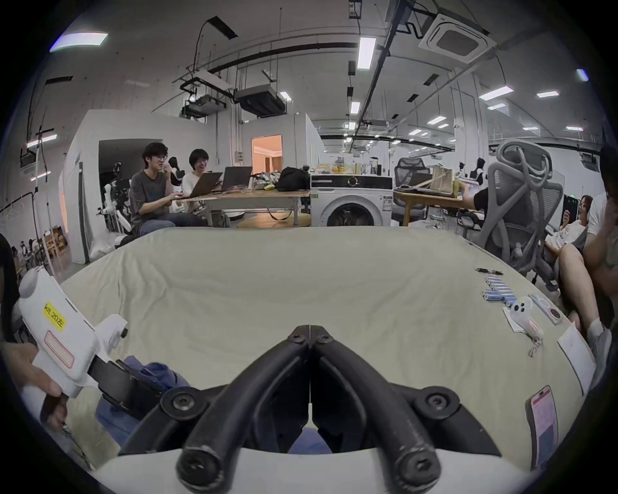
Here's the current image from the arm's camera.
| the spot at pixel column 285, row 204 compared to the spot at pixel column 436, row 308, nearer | the spot at pixel column 436, row 308 |
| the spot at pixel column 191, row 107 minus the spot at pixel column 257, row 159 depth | -2.35 metres |
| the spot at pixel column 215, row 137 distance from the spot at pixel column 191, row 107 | 1.41 metres |
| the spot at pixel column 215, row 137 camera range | 4.92 metres |
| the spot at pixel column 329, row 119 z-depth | 6.64 metres |
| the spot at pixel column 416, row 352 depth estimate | 0.23 metres |
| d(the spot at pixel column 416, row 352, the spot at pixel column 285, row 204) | 1.21 metres |
